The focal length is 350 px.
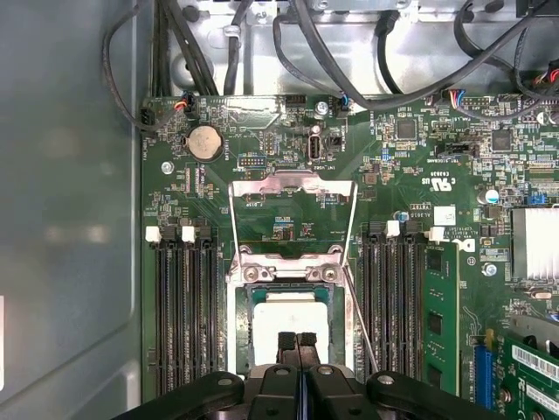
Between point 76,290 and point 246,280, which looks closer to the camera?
point 76,290

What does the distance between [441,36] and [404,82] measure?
0.040m

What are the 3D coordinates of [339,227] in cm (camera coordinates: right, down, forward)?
(3.7, 0.8, 21.0)

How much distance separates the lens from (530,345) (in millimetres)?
171

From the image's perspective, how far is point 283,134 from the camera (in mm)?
211

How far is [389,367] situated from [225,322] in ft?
0.332

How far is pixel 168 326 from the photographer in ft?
0.684

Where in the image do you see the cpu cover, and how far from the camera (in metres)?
[293,185], 0.206 metres

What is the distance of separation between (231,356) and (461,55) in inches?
9.46

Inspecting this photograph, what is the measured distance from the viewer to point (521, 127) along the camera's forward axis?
210 mm

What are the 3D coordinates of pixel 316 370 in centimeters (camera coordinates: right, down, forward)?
(1.3, 5.2, 11.4)

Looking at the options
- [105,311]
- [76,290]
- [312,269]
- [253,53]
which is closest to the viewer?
[76,290]

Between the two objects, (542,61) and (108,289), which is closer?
(108,289)

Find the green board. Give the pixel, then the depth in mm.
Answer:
[410,175], 210 mm

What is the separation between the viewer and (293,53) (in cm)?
22.6

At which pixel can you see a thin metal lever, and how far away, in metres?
(365,333), 0.203 metres

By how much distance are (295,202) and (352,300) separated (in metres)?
0.068

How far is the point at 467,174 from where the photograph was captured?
0.210 metres

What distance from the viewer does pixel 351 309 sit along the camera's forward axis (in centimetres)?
20.7

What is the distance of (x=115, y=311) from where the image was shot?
0.182 metres
